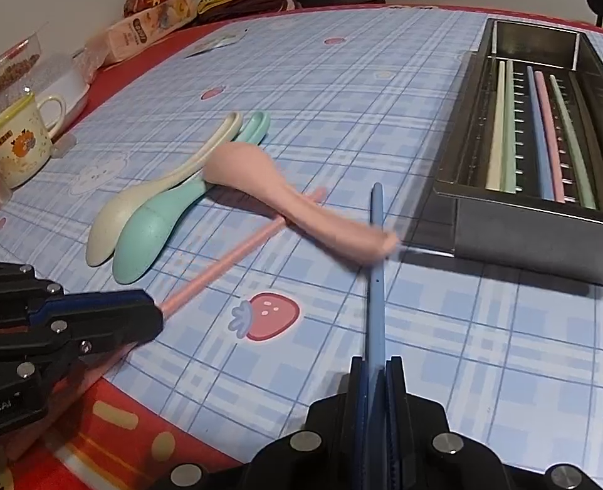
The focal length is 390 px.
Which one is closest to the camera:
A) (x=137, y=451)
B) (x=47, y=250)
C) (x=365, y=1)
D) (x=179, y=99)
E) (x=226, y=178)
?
(x=137, y=451)

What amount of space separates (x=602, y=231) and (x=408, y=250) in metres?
0.084

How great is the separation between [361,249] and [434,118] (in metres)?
0.134

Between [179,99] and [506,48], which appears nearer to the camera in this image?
[506,48]

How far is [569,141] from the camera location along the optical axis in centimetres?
18.9

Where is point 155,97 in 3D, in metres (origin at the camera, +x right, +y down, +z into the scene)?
(-0.182, -0.176, 0.420)

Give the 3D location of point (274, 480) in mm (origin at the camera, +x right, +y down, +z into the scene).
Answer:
(-7, 46, 67)

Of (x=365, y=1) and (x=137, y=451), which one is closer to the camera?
(x=137, y=451)

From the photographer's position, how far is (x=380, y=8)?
523 mm

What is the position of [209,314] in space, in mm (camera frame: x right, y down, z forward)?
(-42, 31, 169)

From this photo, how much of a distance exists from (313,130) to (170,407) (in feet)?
0.650

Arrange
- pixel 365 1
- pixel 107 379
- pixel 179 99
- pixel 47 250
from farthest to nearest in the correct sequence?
pixel 365 1
pixel 179 99
pixel 47 250
pixel 107 379

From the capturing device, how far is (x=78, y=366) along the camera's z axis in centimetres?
15.2

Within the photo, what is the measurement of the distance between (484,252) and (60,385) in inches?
7.93

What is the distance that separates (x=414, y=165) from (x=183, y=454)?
18.4cm

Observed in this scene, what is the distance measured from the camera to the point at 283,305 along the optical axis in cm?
16.2

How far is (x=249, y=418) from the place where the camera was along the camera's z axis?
13.0cm

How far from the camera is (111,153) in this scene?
1.099 ft

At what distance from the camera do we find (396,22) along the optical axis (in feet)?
1.448

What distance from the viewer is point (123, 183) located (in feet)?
0.925

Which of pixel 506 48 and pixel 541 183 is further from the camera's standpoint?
pixel 506 48

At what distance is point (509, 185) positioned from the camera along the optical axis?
17.2 cm

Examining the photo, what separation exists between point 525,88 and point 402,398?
276 millimetres
